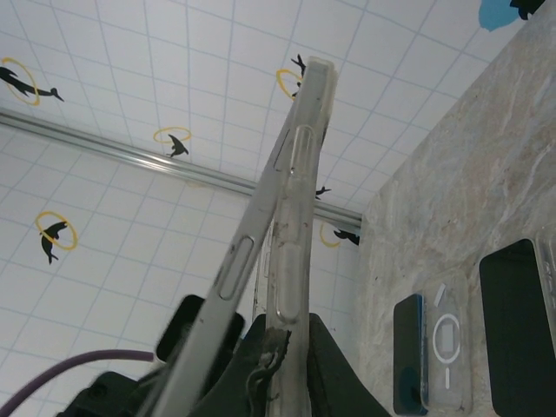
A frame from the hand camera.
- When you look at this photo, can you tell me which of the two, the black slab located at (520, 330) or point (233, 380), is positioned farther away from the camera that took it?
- the black slab located at (520, 330)
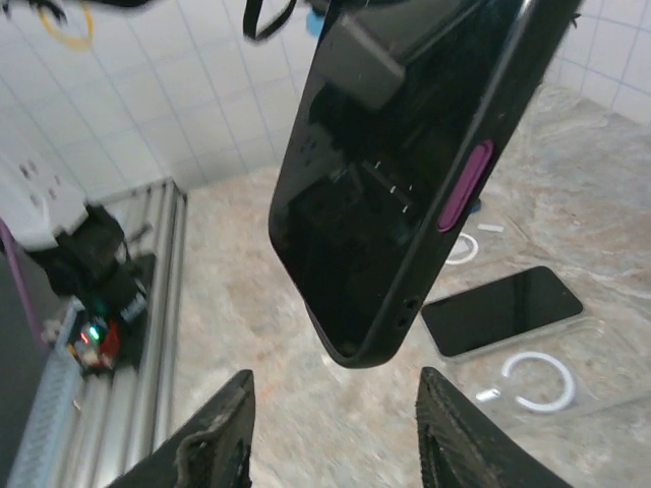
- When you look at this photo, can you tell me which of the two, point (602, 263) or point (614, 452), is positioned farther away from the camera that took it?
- point (602, 263)
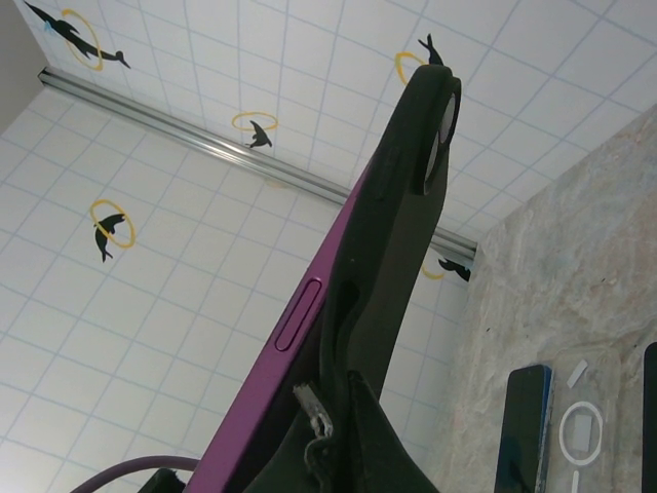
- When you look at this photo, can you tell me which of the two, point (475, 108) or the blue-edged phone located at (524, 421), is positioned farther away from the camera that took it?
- point (475, 108)
